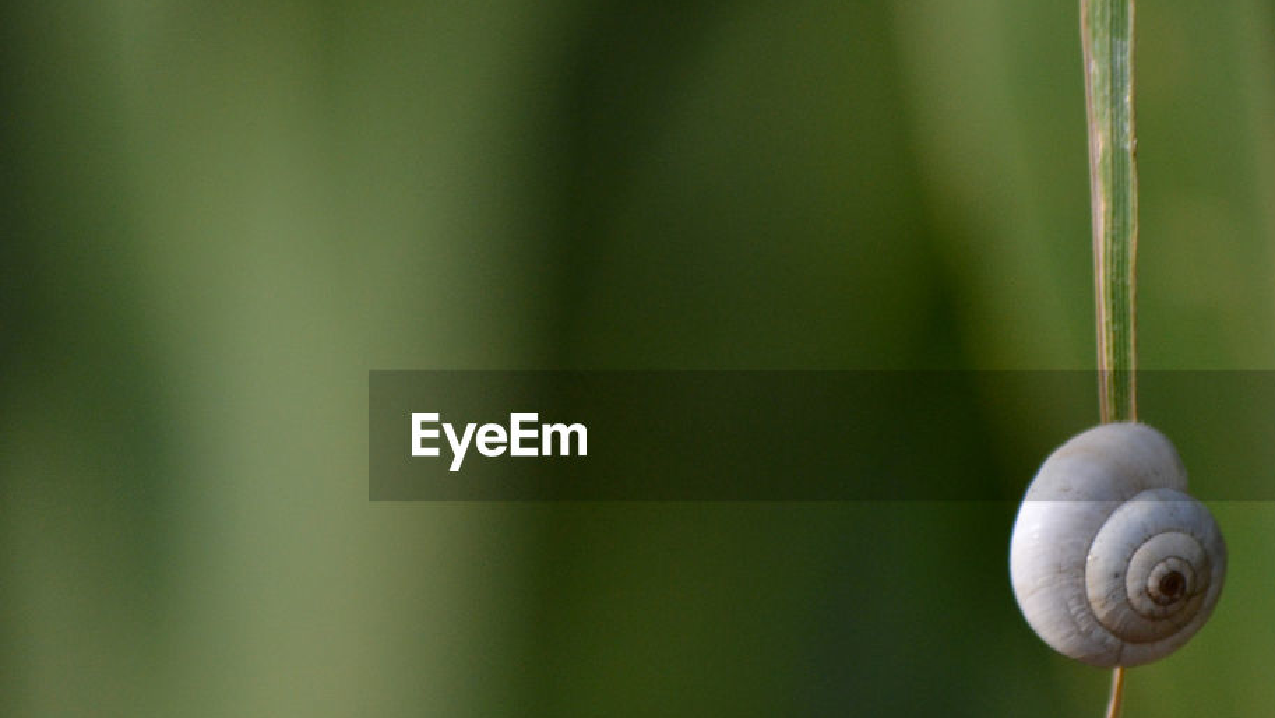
[request] Does the white snail shell at (1115, 548) appear deeper in the image than the spot at pixel (676, 98)? (yes/no)
[reply] no
[request] please estimate depth for the spot at pixel (590, 7)
[reply] Close to 11.1 centimetres.
[request] How far is the spot at pixel (705, 221) from me, looking through this camera?
[reply] 11.7 centimetres, roughly.
[request] What's the camera depth reading for the spot at pixel (74, 323)?
[reply] 11.2 centimetres or so.
[request] How far does the spot at pixel (74, 323) sit from the white snail shell at (1115, 548)?
[reply] I get 7.2 centimetres.
[request] Work out how far the spot at pixel (590, 7) is from the spot at pixel (705, 221).
[reply] Straight line: 1.7 centimetres.
